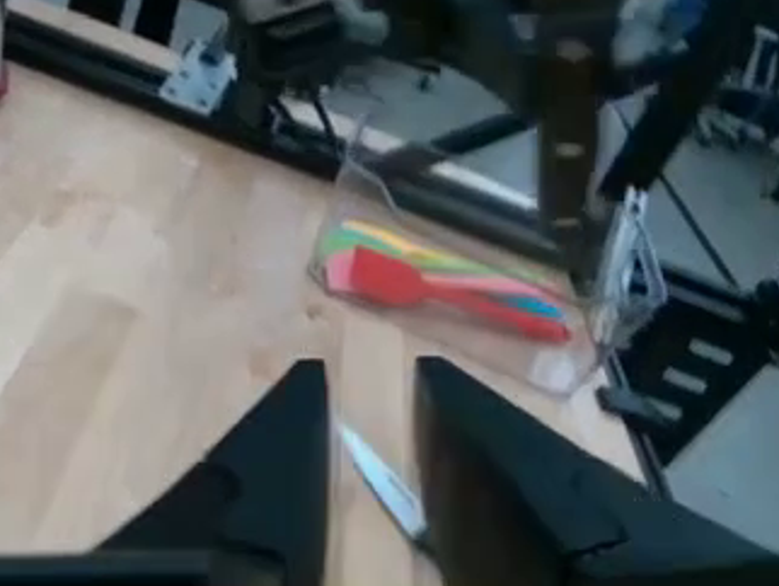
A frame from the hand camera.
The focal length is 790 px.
[request] Measure how far the blade is from the gripper's fingertips. I need it in centimeters.
[reply] From the end effector fingertips to the blade it is 36.0 centimeters.
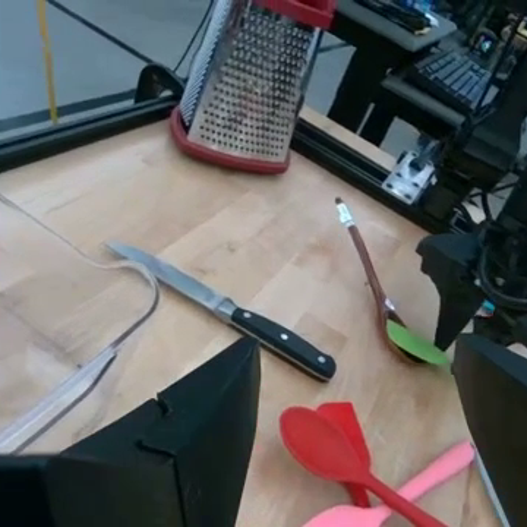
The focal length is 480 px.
[request] Measure how far the red spatula at (337, 409) is from the gripper's fingertips. I need it in centimeters.
[reply] From the end effector fingertips to the red spatula at (337, 409) it is 28.3 centimeters.
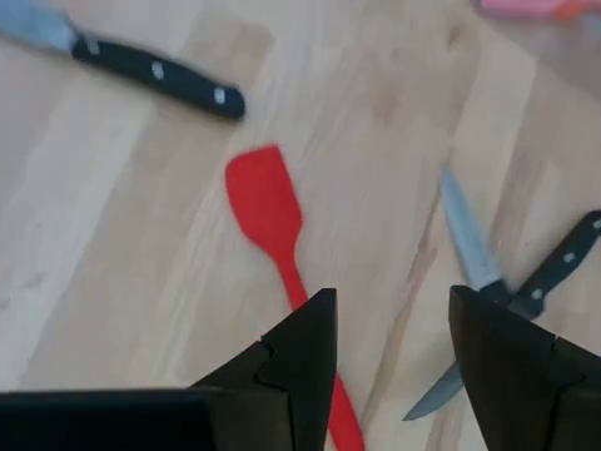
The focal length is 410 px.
[request] Measure how far the black-handled steel knife at (33, 24) is from the gripper's fingertips. I need it in centimeters.
[reply] From the end effector fingertips to the black-handled steel knife at (33, 24) it is 25.8 centimeters.
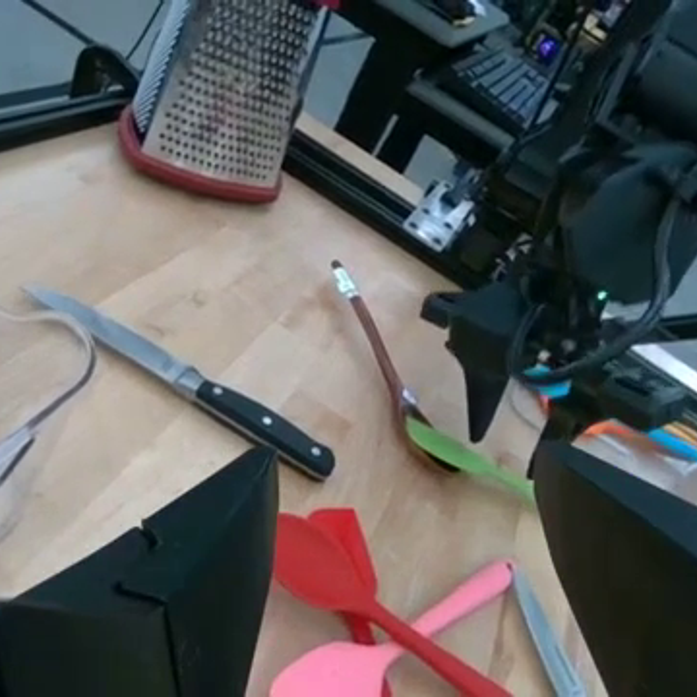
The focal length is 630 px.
[request] Measure how far the handle at (242, 413) is from the gripper's fingertips. I need it in centimeters.
[reply] From the end effector fingertips to the handle at (242, 413) it is 28.9 centimeters.
